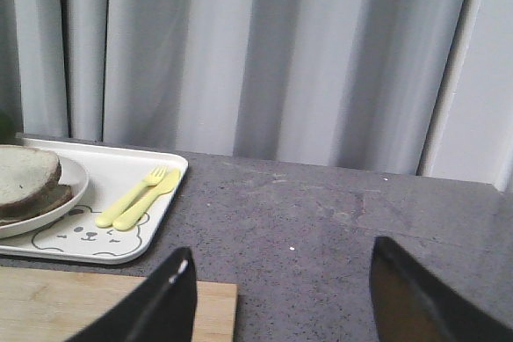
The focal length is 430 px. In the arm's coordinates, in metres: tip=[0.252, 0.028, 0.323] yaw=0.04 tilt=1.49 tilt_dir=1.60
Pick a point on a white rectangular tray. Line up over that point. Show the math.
White rectangular tray: at (73, 238)
Going straight down, the gripper lands: below the image
Error right in the image ≈ -0.213 m
Error up in the image ≈ 0.305 m
Image right, in the arm's axes = (cos(yaw), sin(yaw)) = (cos(0.04), sin(0.04)) = (0.999, 0.040)
Image up, in the arm's axes = (-sin(yaw), cos(yaw)) = (-0.040, 0.999)
Move = error right × image right + error up × image up = -0.213 × (0.999, 0.040) + 0.305 × (-0.040, 0.999) = (-0.225, 0.296) m
Goal = tip + move = (0.252, 0.028) + (-0.225, 0.296) = (0.027, 0.324) m
Length of the move = √((-0.225)² + 0.296²) = 0.372 m
Lined up before the move (within 0.02 m)? 0.372 ≥ 0.02, so no
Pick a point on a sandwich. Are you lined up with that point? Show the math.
Sandwich: at (32, 192)
Going straight down, the gripper lands: below the image
Error right in the image ≈ -0.257 m
Error up in the image ≈ 0.320 m
Image right, in the arm's axes = (cos(yaw), sin(yaw)) = (cos(0.04), sin(0.04)) = (0.999, 0.040)
Image up, in the arm's axes = (-sin(yaw), cos(yaw)) = (-0.040, 0.999)
Move = error right × image right + error up × image up = -0.257 × (0.999, 0.040) + 0.320 × (-0.040, 0.999) = (-0.270, 0.309) m
Goal = tip + move = (0.252, 0.028) + (-0.270, 0.309) = (-0.018, 0.337) m
Length of the move = √((-0.270)² + 0.309²) = 0.410 m
Lined up (within 0.02 m)? 0.410 ≥ 0.02, so no
